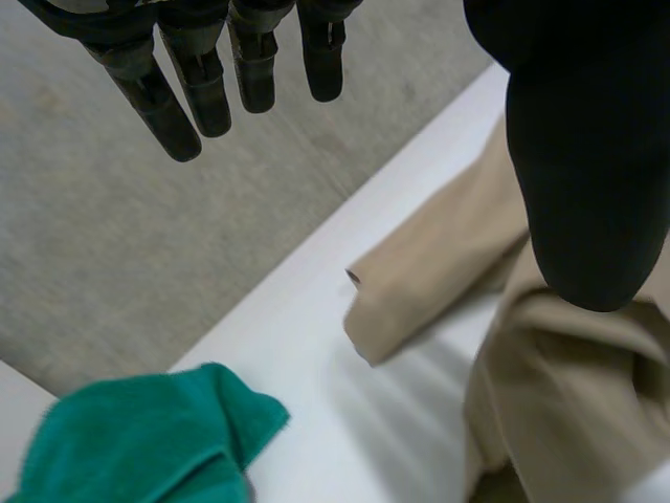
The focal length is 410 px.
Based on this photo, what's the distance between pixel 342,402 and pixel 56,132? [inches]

21.6 in

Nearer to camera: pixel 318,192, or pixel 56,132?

Pixel 56,132

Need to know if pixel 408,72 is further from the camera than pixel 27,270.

Yes

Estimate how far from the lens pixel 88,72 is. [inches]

22.5 in

